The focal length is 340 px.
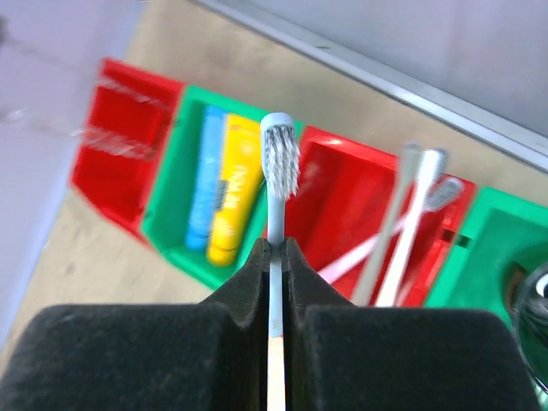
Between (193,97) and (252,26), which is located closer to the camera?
(193,97)

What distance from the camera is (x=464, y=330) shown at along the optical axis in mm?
33

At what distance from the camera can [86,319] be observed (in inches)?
1.33

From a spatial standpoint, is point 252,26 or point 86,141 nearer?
point 86,141

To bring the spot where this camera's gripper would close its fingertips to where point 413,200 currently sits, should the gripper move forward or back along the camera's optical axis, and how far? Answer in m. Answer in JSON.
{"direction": "forward", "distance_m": 0.064}

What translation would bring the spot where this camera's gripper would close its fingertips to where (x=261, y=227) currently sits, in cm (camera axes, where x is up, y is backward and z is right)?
(0.3, -10.9, -1.3)

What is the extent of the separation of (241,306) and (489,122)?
0.301 m

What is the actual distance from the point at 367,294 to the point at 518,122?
192 mm

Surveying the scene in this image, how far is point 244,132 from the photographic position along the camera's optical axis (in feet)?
0.913

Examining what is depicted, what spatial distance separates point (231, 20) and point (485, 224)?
33.3 cm

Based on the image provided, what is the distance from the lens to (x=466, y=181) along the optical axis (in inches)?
7.80

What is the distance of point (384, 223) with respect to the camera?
227 millimetres

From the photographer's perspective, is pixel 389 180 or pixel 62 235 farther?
pixel 62 235

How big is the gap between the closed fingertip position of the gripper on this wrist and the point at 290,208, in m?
0.111

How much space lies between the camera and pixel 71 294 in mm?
484

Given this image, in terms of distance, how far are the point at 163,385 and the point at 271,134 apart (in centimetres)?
8.2

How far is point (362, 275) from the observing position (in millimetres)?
251

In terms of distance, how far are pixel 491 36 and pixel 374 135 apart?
0.120 meters

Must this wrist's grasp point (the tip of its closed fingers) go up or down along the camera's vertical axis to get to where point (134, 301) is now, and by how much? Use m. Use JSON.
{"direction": "down", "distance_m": 0.102}

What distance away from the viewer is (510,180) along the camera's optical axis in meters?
0.255

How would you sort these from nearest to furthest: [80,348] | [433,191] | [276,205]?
1. [80,348]
2. [276,205]
3. [433,191]

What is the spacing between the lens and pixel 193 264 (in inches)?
13.08

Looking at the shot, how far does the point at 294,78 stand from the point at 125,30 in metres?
0.265

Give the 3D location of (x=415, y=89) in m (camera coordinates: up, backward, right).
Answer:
(0.108, -0.300, 0.122)

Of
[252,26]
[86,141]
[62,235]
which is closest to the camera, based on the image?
[86,141]

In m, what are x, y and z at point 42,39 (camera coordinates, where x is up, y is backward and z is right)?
(0.195, -0.381, -0.273)

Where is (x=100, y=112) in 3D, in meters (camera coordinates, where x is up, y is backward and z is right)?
(0.102, -0.349, -0.188)
